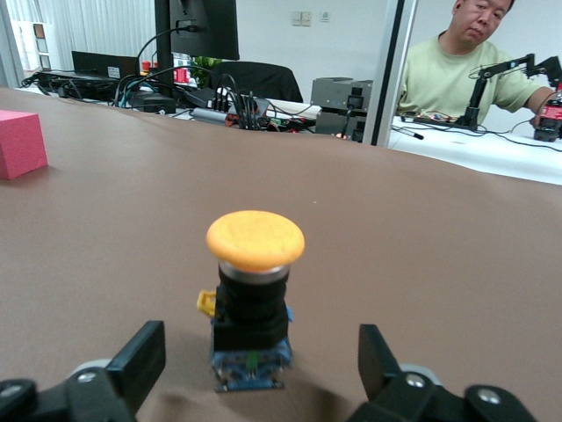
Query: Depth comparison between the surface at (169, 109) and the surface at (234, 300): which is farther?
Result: the surface at (169, 109)
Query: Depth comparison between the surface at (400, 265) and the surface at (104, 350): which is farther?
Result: the surface at (400, 265)
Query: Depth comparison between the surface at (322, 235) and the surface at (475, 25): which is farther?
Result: the surface at (475, 25)
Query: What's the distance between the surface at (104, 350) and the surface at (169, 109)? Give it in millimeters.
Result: About 824mm apart.
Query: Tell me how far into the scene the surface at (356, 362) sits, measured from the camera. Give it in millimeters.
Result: Around 172mm.
